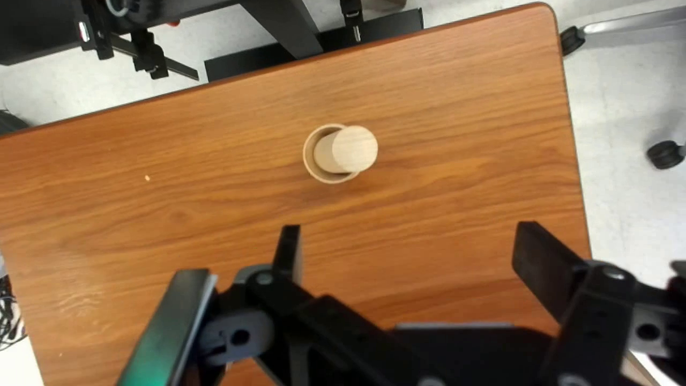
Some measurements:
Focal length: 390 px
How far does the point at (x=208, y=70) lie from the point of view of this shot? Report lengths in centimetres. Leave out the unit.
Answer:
109.9
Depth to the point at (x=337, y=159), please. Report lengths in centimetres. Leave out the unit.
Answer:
25.6
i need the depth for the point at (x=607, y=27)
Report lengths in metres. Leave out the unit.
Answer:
0.923
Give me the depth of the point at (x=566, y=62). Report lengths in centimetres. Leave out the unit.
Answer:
100.3
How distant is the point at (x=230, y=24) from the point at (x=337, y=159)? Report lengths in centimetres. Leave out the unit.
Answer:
101.8
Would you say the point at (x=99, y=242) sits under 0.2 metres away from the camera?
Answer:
nope
